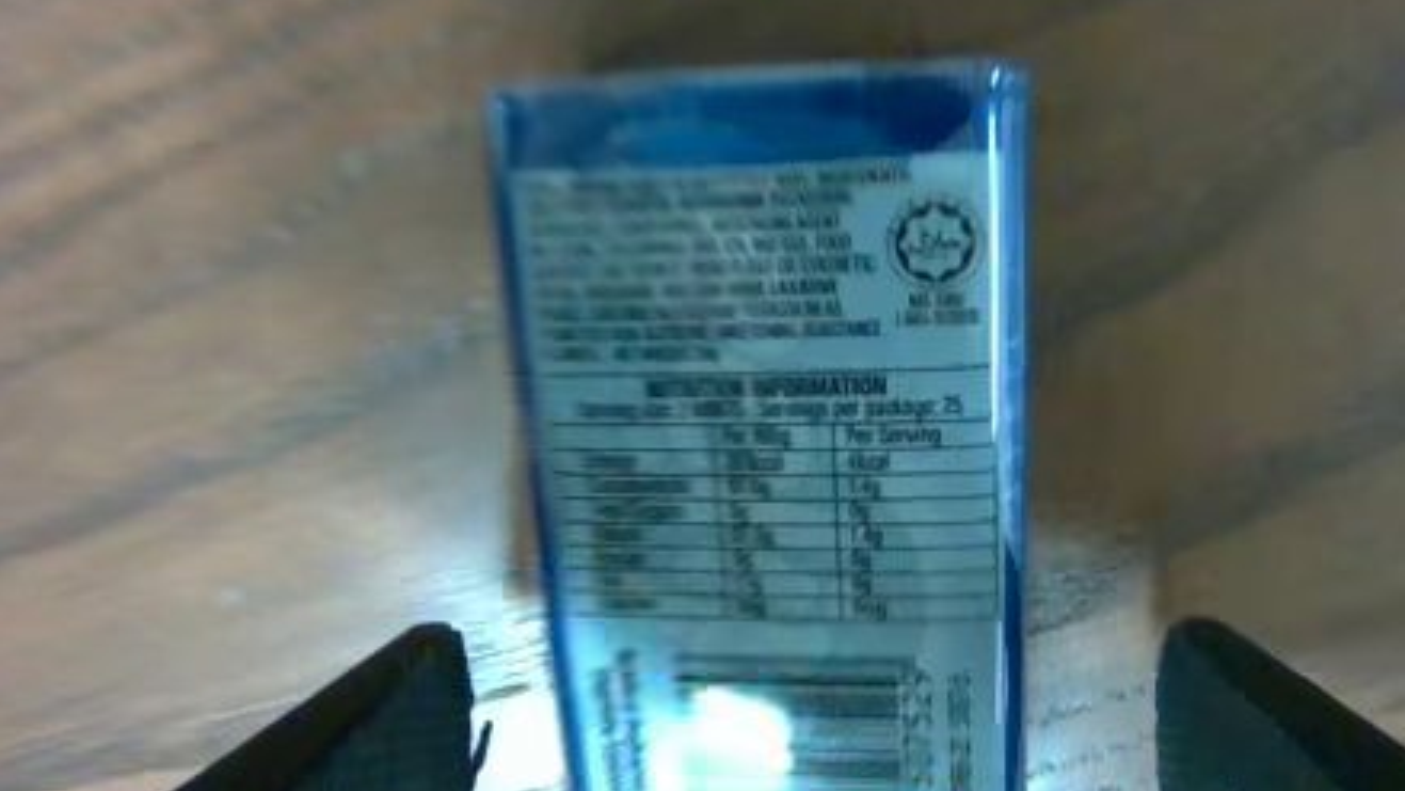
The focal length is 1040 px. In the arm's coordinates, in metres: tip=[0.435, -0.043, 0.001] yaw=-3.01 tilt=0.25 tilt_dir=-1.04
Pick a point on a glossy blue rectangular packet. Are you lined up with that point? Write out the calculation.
Glossy blue rectangular packet: pixel (760, 456)
Where the gripper would land: (797, 703)
Gap right in the picture ~ -0.002 m
Gap up in the picture ~ 0.029 m
Picture right, in the arm's axes = (cos(yaw), sin(yaw)) = (cos(-3.01), sin(-3.01)) = (-0.991, -0.131)
Picture up, in the arm's axes = (-sin(yaw), cos(yaw)) = (0.131, -0.991)
Move = gap right * picture right + gap up * picture up = -0.002 * (-0.991, -0.131) + 0.029 * (0.131, -0.991) = (0.006, -0.028) m
New position = tip + move = (0.435, -0.043) + (0.006, -0.028) = (0.441, -0.071) m
Length of the move = sqrt(0.006**2 + (-0.028)**2) = 0.029 m
Lined up (within 0.02 m)? 0.029 >= 0.02, so no
